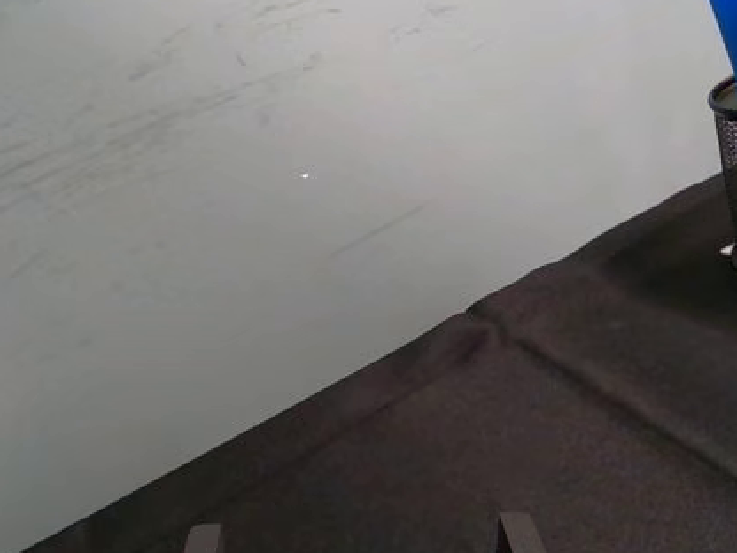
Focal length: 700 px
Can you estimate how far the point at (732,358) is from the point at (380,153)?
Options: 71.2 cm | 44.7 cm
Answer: 44.7 cm
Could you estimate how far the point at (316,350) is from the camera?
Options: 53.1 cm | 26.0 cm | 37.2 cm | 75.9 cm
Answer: 75.9 cm
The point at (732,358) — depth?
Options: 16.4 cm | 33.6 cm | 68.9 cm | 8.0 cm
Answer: 33.6 cm
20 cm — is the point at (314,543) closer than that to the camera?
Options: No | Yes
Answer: No
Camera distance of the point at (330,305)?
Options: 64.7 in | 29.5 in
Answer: 29.5 in
